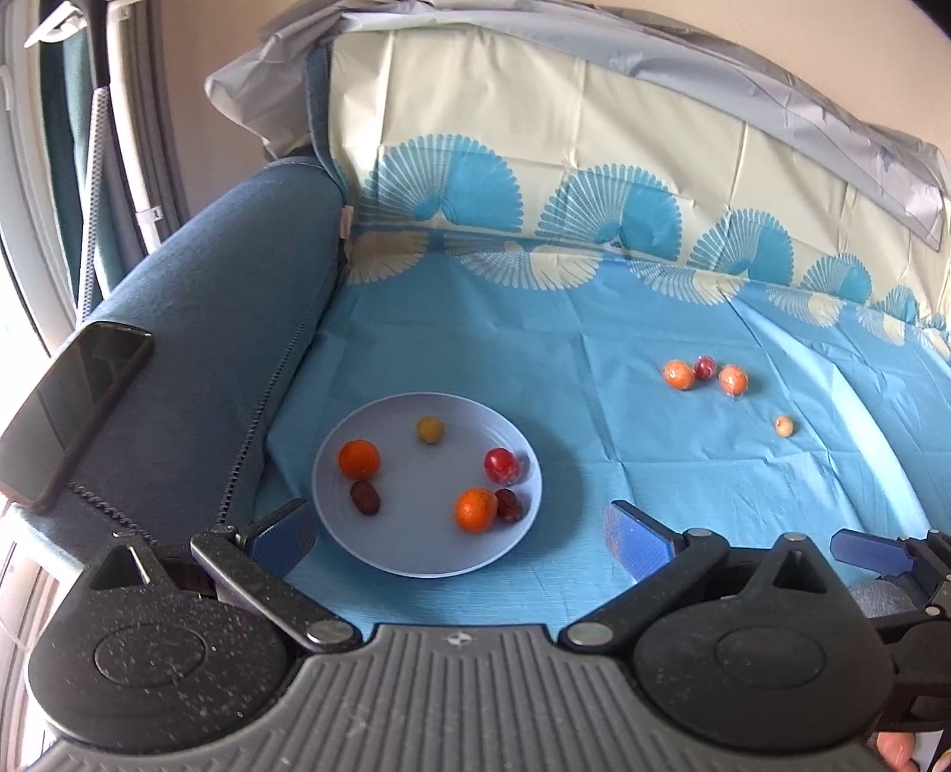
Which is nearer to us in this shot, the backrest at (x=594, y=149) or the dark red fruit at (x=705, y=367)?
The dark red fruit.

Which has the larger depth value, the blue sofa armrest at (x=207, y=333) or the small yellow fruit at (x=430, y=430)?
The small yellow fruit.

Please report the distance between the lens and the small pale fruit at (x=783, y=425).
About 0.451 meters.

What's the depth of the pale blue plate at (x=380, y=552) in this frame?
About 0.328 meters.

